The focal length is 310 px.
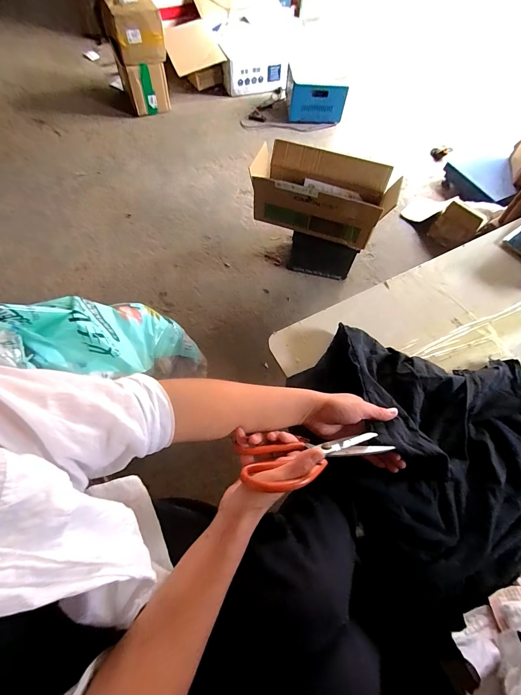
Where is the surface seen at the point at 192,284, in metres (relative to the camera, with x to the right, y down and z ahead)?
(-0.251, -0.235, 1.151)

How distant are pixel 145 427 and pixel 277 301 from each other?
2.782 feet

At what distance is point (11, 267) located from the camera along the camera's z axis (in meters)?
1.193

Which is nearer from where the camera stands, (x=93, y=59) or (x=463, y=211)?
(x=463, y=211)

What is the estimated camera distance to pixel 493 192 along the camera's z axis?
1.267 meters

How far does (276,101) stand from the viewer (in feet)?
5.094

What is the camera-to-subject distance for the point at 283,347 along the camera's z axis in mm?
555

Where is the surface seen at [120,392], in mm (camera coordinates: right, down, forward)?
(-145, 47, 320)

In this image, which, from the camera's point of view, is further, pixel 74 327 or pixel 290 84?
pixel 290 84

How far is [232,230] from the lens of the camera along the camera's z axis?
4.132ft

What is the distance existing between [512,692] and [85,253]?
4.905ft

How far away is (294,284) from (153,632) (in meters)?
1.024

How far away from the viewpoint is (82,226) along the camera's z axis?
4.251ft

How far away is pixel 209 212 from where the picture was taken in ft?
4.282

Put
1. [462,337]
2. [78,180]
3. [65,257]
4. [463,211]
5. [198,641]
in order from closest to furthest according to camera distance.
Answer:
[198,641] < [462,337] < [463,211] < [65,257] < [78,180]

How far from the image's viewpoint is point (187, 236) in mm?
1242

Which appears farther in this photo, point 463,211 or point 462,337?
point 463,211

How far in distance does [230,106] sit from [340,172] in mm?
1067

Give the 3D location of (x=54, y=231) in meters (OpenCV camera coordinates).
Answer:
(-0.828, -0.467, 1.246)

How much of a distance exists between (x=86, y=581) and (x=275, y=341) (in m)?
0.411

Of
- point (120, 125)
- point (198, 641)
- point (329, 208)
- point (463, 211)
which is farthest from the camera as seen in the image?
point (120, 125)

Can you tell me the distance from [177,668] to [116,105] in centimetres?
224.9

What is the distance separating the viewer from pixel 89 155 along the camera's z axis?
58.73 inches
